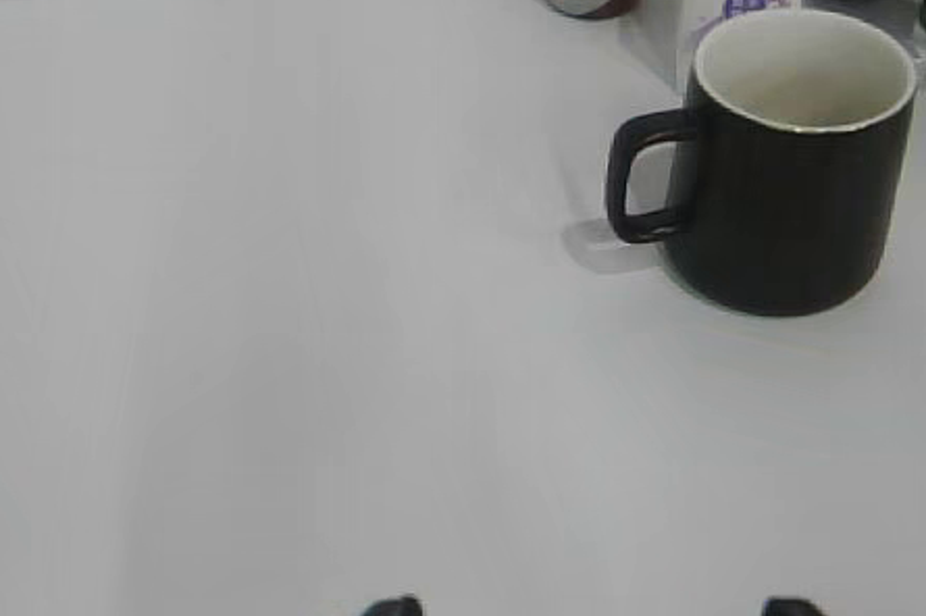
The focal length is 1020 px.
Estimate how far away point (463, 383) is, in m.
0.383
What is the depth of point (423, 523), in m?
0.341
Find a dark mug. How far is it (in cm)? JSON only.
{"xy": [816, 182], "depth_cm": 36.4}
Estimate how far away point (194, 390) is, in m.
0.381
